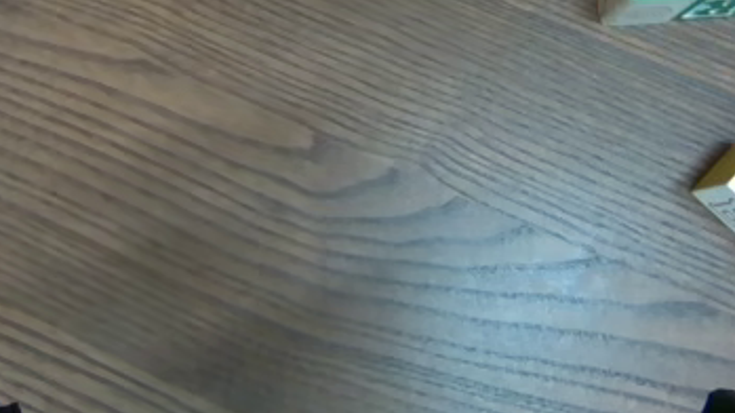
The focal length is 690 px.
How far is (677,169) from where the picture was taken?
0.997ft

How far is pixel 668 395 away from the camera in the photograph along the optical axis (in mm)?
294

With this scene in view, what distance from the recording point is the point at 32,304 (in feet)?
0.935

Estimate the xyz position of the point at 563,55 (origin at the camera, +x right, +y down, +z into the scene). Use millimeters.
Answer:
(86, -67, 307)

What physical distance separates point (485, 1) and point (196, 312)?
0.614 feet

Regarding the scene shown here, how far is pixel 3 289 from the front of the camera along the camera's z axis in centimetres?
28.5

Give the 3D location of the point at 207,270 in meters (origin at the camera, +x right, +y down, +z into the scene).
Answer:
(-0.069, 0.027, 0.290)

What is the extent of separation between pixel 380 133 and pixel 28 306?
16.8cm

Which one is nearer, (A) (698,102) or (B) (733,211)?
(B) (733,211)

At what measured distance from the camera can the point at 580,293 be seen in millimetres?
296

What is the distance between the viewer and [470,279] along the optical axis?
0.295m

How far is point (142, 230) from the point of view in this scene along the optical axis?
0.953 feet

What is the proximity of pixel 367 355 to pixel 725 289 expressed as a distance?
0.508 ft

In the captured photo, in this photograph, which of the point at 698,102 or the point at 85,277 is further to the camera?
the point at 698,102

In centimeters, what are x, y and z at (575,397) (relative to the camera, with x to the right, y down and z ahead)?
(8.6, 7.9, 29.2)

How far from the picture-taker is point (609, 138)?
0.304 metres

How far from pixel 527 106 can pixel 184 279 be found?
167 millimetres

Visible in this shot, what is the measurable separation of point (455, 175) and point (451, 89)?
38 mm

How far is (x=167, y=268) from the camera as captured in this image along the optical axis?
0.289 meters

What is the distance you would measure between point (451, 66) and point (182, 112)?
12.1 centimetres
